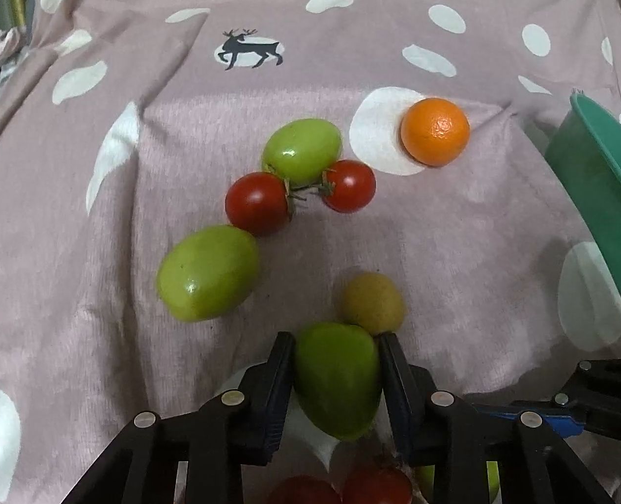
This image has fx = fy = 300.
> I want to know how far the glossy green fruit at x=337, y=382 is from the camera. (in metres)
0.092 metres
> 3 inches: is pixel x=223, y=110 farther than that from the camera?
Yes
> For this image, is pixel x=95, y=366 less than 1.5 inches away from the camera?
No
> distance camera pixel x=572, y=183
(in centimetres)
15.2 centimetres
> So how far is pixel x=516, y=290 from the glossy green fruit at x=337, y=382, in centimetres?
12.1 centimetres
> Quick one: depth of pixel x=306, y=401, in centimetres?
9.7 centimetres
